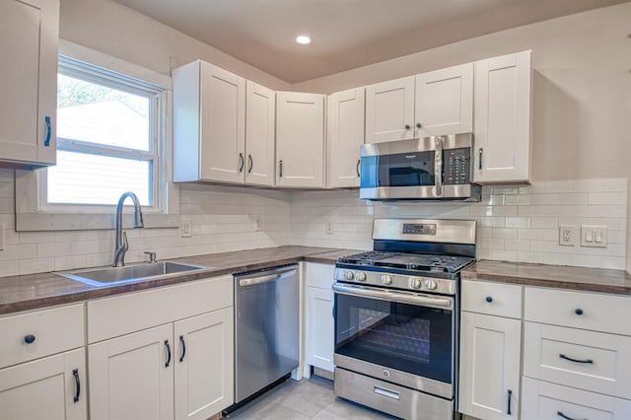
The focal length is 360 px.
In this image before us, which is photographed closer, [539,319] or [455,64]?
[539,319]

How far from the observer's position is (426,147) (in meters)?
2.42

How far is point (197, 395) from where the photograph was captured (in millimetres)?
1963

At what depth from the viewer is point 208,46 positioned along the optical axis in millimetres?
2758

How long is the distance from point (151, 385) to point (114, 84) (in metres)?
1.77

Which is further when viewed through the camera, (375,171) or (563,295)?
(375,171)

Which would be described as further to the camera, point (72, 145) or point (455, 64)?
point (455, 64)

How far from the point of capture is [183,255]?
2564 mm

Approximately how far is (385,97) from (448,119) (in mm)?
502

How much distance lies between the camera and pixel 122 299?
5.35ft

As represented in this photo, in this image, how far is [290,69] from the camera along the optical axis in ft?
10.5

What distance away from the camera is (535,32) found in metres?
2.40

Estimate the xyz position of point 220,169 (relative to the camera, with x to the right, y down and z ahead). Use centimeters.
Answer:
(-64, -28, 245)

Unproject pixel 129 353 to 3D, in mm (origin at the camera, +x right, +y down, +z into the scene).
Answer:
(-850, 656, 1660)

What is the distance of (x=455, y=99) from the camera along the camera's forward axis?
2.38 metres

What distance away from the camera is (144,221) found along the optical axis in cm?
231

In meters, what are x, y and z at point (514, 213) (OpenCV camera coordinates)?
(1.34, 0.02, 2.44)

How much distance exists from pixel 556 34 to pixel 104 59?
111 inches

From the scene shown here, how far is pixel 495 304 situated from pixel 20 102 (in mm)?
2467

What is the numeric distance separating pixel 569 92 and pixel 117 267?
9.73ft

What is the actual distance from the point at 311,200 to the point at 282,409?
175cm
